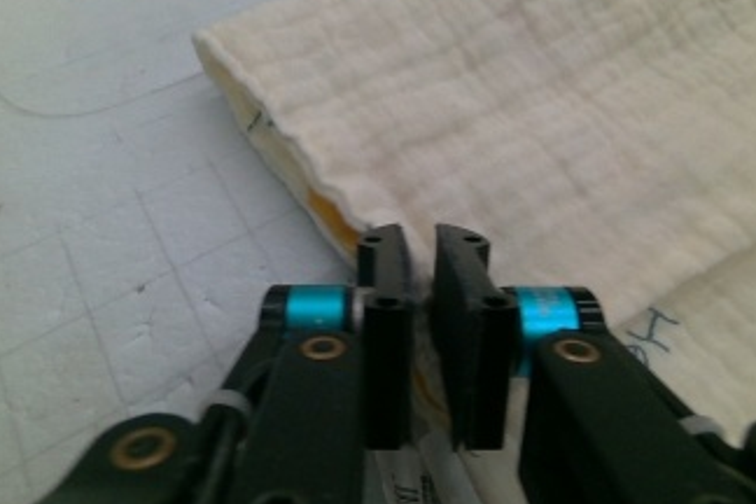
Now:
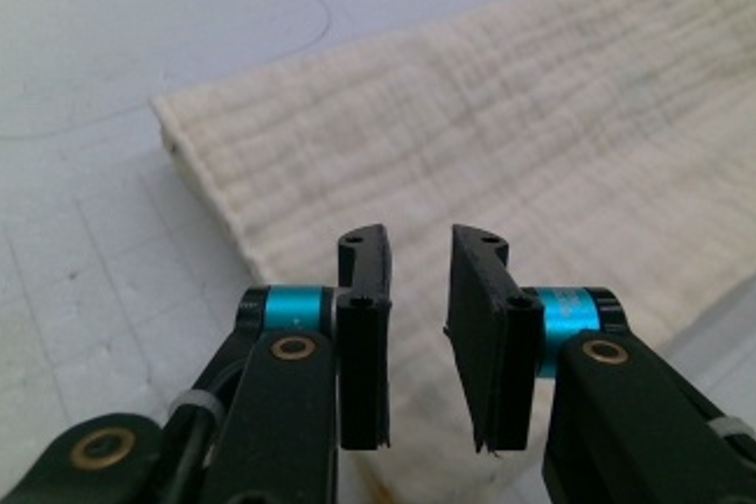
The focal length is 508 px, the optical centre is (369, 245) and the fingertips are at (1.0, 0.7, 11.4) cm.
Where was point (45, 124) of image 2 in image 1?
[95, 98]
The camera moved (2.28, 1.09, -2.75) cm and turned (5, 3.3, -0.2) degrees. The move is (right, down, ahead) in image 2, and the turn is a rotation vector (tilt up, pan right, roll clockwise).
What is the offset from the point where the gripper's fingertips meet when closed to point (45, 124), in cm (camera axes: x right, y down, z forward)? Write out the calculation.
Same point in image 1: (95, 98)
Lens distortion: small, but there's too little parallax to triangulate reliably
Depth ≈ 16.8 cm
Right of the camera = (x - centre x) * depth / focal length = (45 - 369) * 16.8 / 508 = -10.7 cm
Down from the camera = (y - centre y) * depth / focal length = (124 - 245) * 16.8 / 508 = -4.0 cm
From the fingertips = (right, down, depth) - fingertips = (-10.7, -4.0, 16.8) - (1.0, 0.7, 11.4) = (-11.7, -4.7, 5.4) cm
Is that point where the fingertips would close? no
